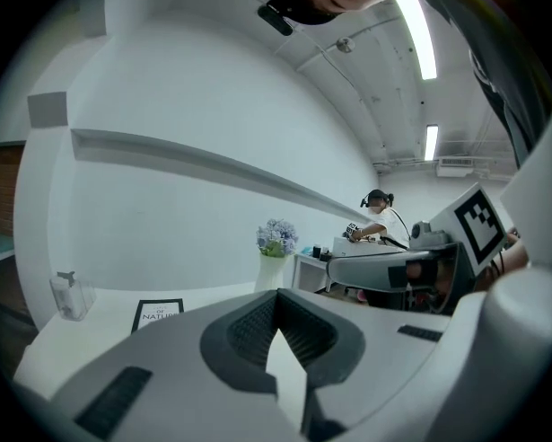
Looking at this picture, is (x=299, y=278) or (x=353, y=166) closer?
(x=299, y=278)

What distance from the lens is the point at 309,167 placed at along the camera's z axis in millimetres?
1392

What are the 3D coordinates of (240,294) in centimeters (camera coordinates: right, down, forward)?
(-15.0, 31.3, 52.9)

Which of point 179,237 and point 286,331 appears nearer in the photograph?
point 286,331

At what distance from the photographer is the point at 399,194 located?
3.228m

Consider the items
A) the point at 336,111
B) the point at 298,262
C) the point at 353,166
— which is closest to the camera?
the point at 298,262

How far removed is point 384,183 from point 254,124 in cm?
457.6

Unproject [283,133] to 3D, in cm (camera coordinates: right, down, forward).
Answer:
(6.6, -82.0, 114.0)

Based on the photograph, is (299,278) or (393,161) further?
(393,161)

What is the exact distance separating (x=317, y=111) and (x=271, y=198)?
1402mm

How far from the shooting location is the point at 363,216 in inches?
107.28

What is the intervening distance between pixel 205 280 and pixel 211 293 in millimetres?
520

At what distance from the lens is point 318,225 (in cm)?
174.6

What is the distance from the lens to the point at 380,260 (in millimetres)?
96

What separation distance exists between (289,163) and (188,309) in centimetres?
126.2

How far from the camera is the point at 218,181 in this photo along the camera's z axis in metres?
0.940

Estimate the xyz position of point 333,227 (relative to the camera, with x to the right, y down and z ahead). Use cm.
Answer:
(89.6, 10.5, 201.7)

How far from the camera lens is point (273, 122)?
1063 millimetres

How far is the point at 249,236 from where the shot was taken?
113.3 centimetres

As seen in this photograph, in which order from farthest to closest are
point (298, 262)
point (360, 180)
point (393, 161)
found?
point (393, 161), point (360, 180), point (298, 262)

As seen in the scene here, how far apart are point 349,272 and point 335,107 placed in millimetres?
2768

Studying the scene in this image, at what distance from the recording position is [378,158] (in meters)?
2.961

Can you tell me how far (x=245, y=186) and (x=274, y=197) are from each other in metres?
0.304
